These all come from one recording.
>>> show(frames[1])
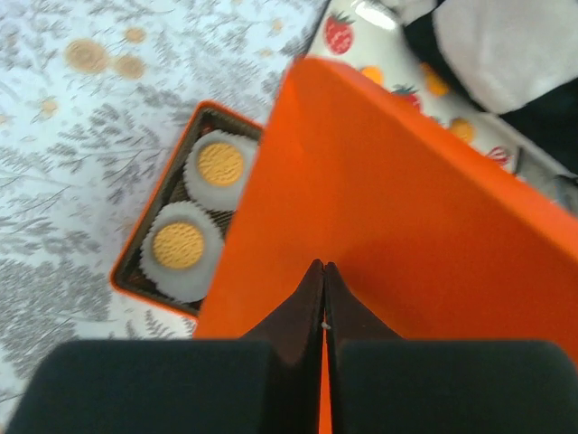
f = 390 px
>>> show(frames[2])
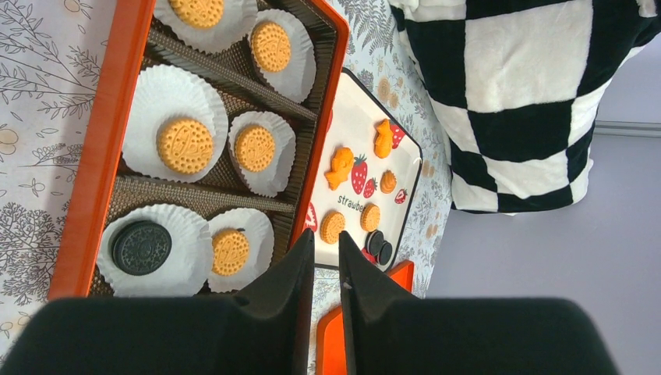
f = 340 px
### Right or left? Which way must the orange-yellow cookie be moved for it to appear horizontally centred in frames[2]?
right

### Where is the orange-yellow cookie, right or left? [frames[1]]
left

